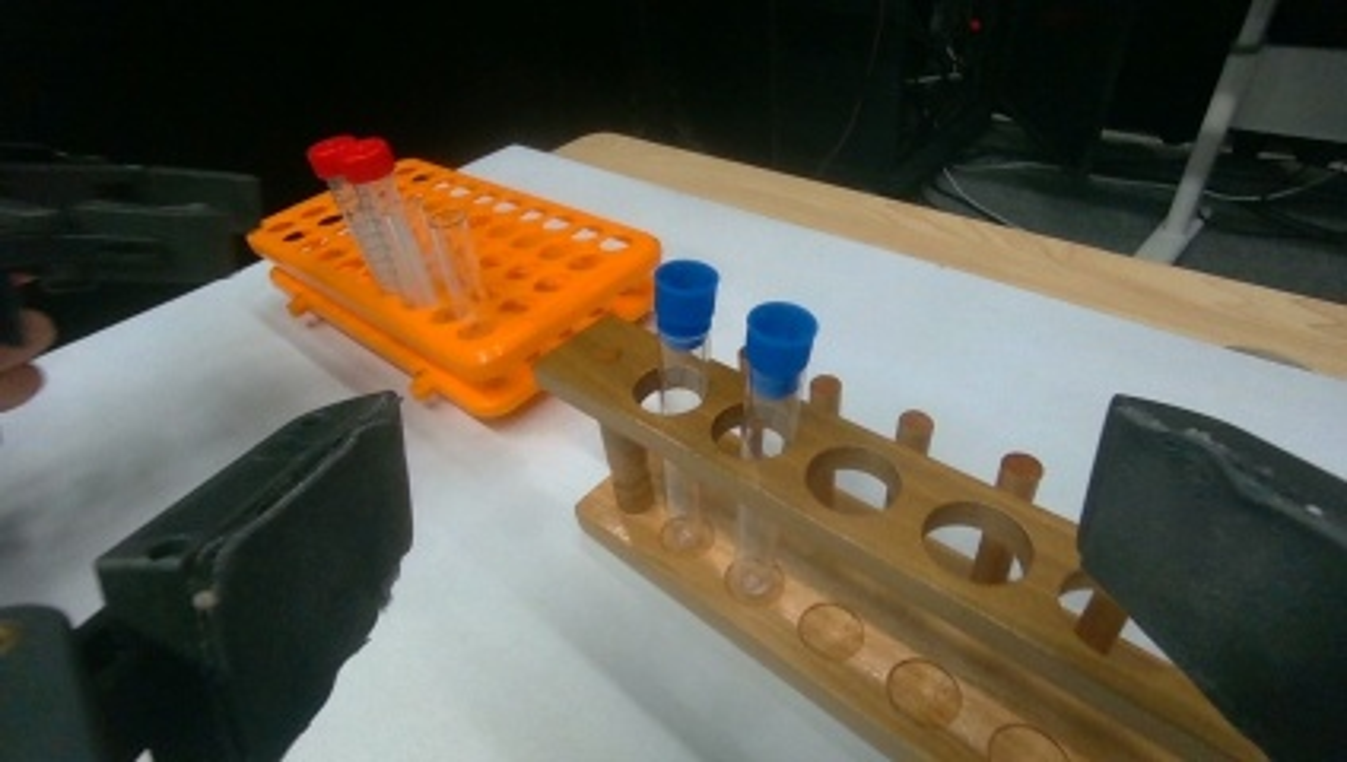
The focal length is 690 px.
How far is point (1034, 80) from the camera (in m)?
1.678
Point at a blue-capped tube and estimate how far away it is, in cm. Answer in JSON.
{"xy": [783, 325], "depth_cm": 15.9}
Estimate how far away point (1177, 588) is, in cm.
7.4
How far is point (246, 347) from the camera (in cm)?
40.4
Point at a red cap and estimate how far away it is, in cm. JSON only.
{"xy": [325, 150], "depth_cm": 28.8}
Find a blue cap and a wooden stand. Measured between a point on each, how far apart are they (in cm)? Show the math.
Blue cap: pixel (684, 277), depth ≈ 17.5 cm
Wooden stand: pixel (919, 630), depth ≈ 20.9 cm
Offset in the image plane ≈ 12.5 cm
Depth offset = 20.9 − 17.5 = 3.4 cm
Total distance = √(offset in the image plane² + depth offset²) = √(12.5² + 3.4²) = 13.0 cm
